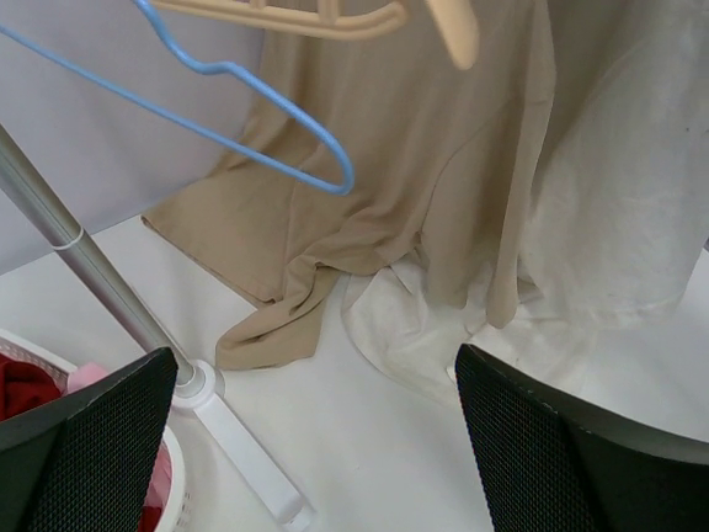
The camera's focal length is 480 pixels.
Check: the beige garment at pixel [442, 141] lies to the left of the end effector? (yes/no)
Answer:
no
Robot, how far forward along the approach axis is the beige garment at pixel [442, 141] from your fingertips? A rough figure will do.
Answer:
approximately 29 cm
